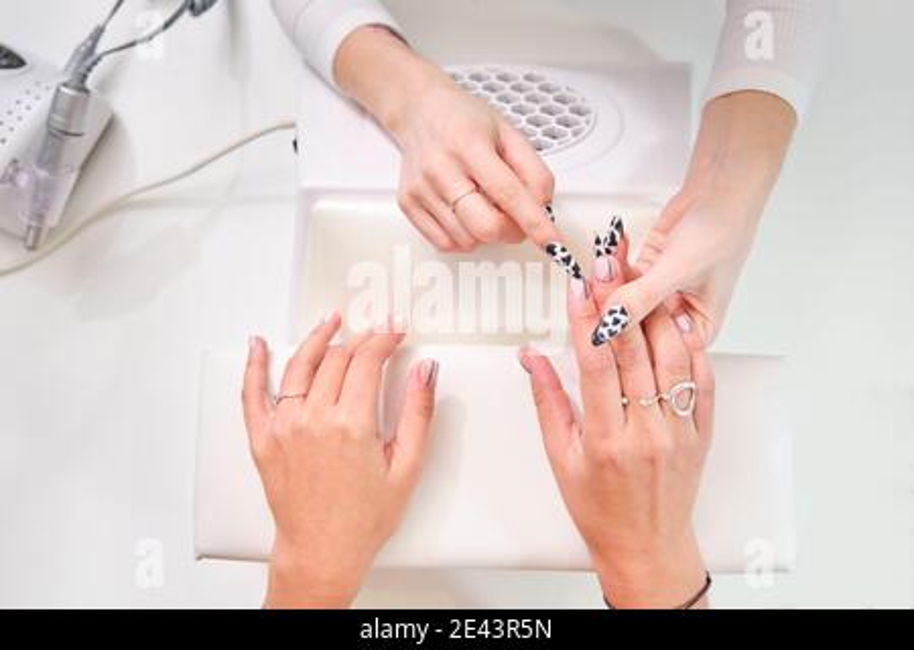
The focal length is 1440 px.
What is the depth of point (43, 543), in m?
0.826
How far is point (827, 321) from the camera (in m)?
0.853
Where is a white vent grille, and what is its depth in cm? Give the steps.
Pixel: (531, 104)
Opposite edges: (449, 68), (590, 131)
Size in the image = √((590 − 449)² + (131 − 68)²) = 154 px
True size ≈ 8.3 cm
Depth = focal length × true size ÷ size in the image = 1440 × 8.3 ÷ 154 = 77.6 cm
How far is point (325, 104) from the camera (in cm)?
76.7
